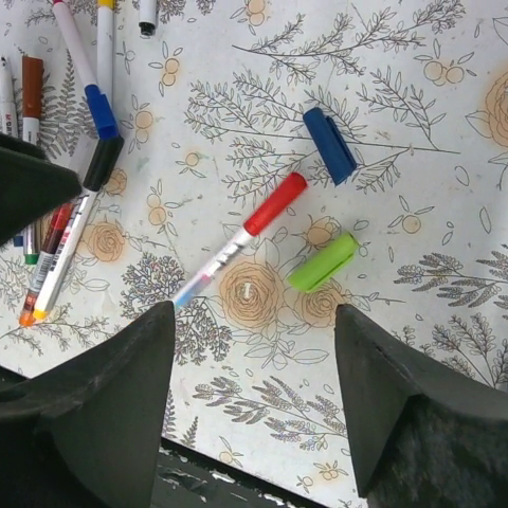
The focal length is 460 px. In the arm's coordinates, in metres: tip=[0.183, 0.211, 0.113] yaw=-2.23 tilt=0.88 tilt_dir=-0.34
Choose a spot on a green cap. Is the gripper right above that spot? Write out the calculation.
Green cap: pixel (316, 270)
Where the gripper would land: (325, 280)
Error right in the picture ≈ -0.004 m
Error up in the picture ≈ 0.006 m
Picture right, in the arm's axes = (cos(yaw), sin(yaw)) = (cos(-2.23), sin(-2.23)) = (-0.612, -0.790)
Picture up, in the arm's axes = (-sin(yaw), cos(yaw)) = (0.790, -0.612)
Move = error right × picture right + error up × picture up = -0.004 × (-0.612, -0.790) + 0.006 × (0.790, -0.612) = (0.007, -0.001) m
Target = tip + move = (0.183, 0.211) + (0.007, -0.001) = (0.190, 0.210) m
Distance to move = √(0.007² + (-0.001)²) = 0.007 m
Lined up (within 0.02 m)? 0.007 < 0.02, so yes
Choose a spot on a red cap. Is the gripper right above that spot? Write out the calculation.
Red cap: pixel (291, 187)
Where the gripper would land: (325, 280)
Error right in the picture ≈ -0.019 m
Error up in the picture ≈ 0.050 m
Picture right, in the arm's axes = (cos(yaw), sin(yaw)) = (cos(-2.23), sin(-2.23)) = (-0.612, -0.790)
Picture up, in the arm's axes = (-sin(yaw), cos(yaw)) = (0.790, -0.612)
Move = error right × picture right + error up × picture up = -0.019 × (-0.612, -0.790) + 0.050 × (0.790, -0.612) = (0.051, -0.016) m
Target = tip + move = (0.183, 0.211) + (0.051, -0.016) = (0.234, 0.195) m
Distance to move = √(0.051² + (-0.016)²) = 0.053 m
Lined up (within 0.02 m)? 0.053 ≥ 0.02, so no
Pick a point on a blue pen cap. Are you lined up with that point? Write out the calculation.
Blue pen cap: pixel (332, 147)
Where the gripper would land: (325, 280)
Error right in the picture ≈ 0.004 m
Error up in the picture ≈ 0.070 m
Picture right, in the arm's axes = (cos(yaw), sin(yaw)) = (cos(-2.23), sin(-2.23)) = (-0.612, -0.790)
Picture up, in the arm's axes = (-sin(yaw), cos(yaw)) = (0.790, -0.612)
Move = error right × picture right + error up × picture up = 0.004 × (-0.612, -0.790) + 0.070 × (0.790, -0.612) = (0.053, -0.046) m
Target = tip + move = (0.183, 0.211) + (0.053, -0.046) = (0.236, 0.165) m
Distance to move = √(0.053² + (-0.046)²) = 0.070 m
Lined up (within 0.02 m)? 0.070 ≥ 0.02, so no
